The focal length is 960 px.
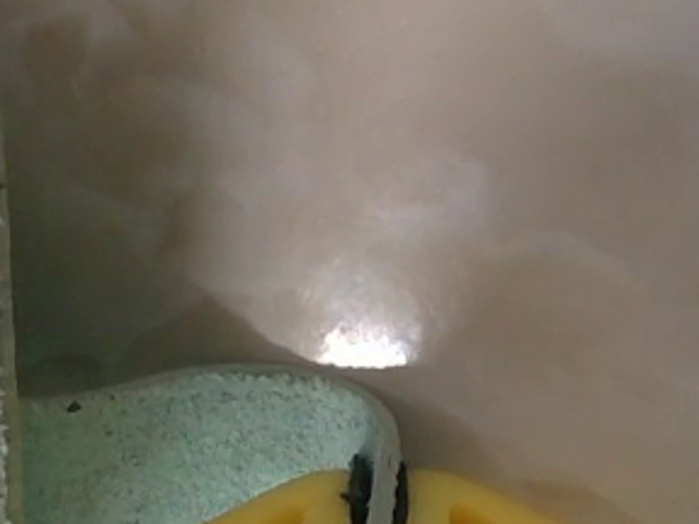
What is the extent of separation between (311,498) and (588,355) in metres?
0.03

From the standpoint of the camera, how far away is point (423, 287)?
0.09 meters

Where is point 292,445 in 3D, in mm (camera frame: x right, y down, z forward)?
(-6, 19, 103)

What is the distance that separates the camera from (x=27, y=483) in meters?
0.12

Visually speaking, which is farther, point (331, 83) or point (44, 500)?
point (44, 500)

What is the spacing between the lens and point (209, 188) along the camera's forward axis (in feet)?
0.33

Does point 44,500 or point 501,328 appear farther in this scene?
point 44,500

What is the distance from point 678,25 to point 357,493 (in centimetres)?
4.9

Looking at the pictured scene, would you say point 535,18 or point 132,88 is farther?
point 132,88

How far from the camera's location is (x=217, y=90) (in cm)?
9.5

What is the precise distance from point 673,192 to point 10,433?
69 mm

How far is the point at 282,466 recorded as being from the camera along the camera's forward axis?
10.5cm

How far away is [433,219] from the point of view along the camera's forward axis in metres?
0.09

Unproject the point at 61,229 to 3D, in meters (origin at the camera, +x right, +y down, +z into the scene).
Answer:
(-0.033, -0.004, 0.111)

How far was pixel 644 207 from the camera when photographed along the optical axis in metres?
0.08

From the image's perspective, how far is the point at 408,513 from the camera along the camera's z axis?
0.08 meters

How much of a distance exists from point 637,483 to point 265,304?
4.1cm

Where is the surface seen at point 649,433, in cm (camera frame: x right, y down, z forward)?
(2.7, 1.5, 8.7)

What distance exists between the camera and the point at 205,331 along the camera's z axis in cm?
10.7

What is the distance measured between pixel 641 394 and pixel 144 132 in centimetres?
5.6

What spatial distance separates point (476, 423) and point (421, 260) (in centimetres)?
1.7
